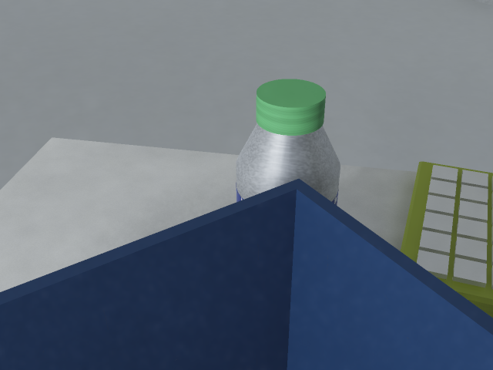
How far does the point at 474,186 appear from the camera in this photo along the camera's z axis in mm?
374

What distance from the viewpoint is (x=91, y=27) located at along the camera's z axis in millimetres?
2852

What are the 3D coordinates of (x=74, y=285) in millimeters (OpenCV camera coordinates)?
(-44, 26, 151)

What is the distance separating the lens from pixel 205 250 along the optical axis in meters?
0.172

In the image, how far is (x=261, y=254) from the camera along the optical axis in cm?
18.8

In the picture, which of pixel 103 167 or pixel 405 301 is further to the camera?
pixel 103 167

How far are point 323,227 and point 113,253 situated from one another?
0.205ft

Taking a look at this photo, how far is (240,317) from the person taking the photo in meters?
0.197

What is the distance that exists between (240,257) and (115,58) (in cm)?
245.4

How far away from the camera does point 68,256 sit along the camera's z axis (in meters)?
0.341

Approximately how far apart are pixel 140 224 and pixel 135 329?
199 mm

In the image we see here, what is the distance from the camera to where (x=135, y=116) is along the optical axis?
80.31 inches

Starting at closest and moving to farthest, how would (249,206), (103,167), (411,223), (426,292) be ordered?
(426,292), (249,206), (411,223), (103,167)

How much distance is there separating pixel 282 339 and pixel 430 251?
13.7cm

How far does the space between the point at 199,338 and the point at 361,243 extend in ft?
0.209

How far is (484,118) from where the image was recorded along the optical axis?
6.620 feet

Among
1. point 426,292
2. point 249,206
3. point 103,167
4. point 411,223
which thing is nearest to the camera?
point 426,292

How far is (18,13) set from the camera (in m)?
3.045

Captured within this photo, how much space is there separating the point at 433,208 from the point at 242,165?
14.6 centimetres

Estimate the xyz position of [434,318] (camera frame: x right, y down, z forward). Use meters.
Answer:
(0.047, 0.034, 0.147)

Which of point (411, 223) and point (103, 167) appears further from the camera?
point (103, 167)

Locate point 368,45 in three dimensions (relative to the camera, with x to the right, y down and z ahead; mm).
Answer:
(550, -630, 2632)
